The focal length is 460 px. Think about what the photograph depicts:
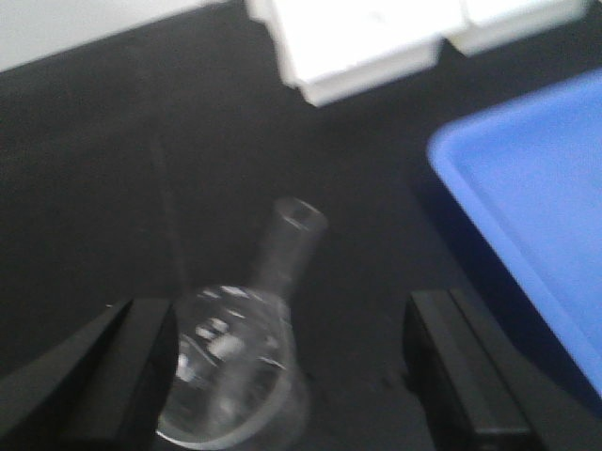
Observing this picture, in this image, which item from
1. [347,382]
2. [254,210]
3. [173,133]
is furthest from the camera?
[173,133]

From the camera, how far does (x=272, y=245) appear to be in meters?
0.381

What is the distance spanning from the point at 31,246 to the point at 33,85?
0.842 ft

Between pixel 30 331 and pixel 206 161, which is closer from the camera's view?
pixel 30 331

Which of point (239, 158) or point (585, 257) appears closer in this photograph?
point (585, 257)

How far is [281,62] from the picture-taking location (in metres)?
0.513

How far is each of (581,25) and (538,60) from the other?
68 mm

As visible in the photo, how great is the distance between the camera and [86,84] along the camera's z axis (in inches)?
22.19

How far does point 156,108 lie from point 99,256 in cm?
18.5

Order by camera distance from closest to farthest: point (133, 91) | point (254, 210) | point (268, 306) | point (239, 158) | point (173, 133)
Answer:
point (268, 306)
point (254, 210)
point (239, 158)
point (173, 133)
point (133, 91)

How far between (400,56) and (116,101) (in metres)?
0.317

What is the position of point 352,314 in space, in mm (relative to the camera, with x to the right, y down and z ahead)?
(42, 77, 335)

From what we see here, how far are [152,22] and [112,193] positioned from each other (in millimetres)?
289

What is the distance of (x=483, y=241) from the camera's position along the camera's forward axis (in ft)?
1.151

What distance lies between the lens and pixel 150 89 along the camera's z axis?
53.4 cm

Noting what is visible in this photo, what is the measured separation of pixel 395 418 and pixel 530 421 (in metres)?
0.246

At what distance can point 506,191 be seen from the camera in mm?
371

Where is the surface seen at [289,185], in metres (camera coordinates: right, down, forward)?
(-0.004, -0.020, 0.415)

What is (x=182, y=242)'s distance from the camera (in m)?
0.399

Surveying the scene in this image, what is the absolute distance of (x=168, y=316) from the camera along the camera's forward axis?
0.103 metres

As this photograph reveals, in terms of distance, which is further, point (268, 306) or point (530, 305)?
point (530, 305)

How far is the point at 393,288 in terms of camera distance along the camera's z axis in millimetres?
341

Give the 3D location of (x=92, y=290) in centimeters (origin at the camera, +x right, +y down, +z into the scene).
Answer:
(-16.8, 6.9, 39.0)
